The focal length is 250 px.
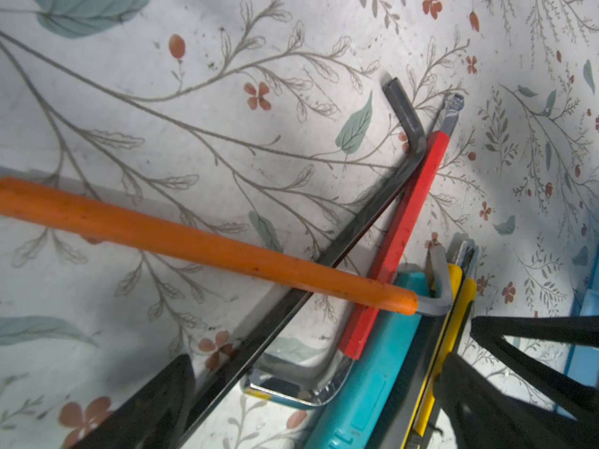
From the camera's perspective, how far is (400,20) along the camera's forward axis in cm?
13.8

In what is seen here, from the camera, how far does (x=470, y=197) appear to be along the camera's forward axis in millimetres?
166

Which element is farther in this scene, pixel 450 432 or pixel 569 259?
pixel 569 259

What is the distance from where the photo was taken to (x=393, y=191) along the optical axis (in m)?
0.137

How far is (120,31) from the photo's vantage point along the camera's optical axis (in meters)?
0.094

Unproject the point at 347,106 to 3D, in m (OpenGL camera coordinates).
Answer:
(0.025, 0.057, -0.129)

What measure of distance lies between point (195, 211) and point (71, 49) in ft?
0.204

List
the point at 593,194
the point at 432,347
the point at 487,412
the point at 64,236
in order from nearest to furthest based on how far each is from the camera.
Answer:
1. the point at 487,412
2. the point at 64,236
3. the point at 432,347
4. the point at 593,194

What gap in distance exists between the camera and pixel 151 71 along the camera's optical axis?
3.86 inches

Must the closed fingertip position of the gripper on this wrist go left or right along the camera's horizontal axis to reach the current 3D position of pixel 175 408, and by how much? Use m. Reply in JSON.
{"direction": "left", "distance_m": 0.047}

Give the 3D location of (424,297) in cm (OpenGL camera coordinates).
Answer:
(6.6, -3.6, -12.8)

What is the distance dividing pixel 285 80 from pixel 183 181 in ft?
0.202

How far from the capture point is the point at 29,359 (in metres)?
0.090

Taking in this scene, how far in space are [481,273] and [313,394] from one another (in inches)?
5.54

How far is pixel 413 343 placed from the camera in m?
0.139

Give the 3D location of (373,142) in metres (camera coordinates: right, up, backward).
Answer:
(0.041, 0.042, -0.135)

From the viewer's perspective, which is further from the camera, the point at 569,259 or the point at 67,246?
the point at 569,259

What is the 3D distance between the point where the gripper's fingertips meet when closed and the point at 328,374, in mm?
46

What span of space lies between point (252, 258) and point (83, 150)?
67 mm

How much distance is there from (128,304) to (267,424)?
0.266 ft

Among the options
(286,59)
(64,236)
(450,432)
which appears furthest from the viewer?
(450,432)

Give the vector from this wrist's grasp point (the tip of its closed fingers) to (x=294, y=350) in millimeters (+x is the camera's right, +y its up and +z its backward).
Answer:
(-8, -7, -30)

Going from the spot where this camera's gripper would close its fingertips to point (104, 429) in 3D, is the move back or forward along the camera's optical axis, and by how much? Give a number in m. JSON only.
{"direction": "back", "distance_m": 0.028}

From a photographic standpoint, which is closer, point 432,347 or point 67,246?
point 67,246

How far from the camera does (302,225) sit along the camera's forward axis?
0.122 meters

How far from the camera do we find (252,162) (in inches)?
4.44

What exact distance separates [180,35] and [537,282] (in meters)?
0.292
